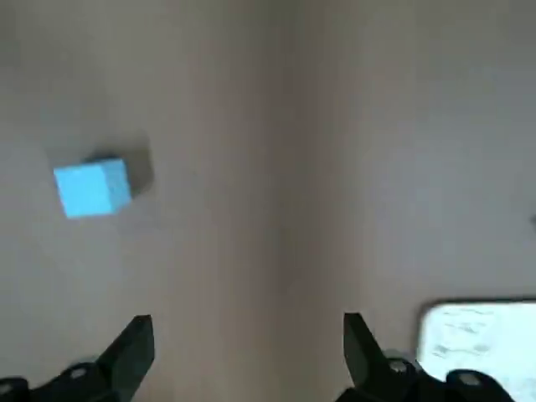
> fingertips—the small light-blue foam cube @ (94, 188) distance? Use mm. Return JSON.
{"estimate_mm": 292}
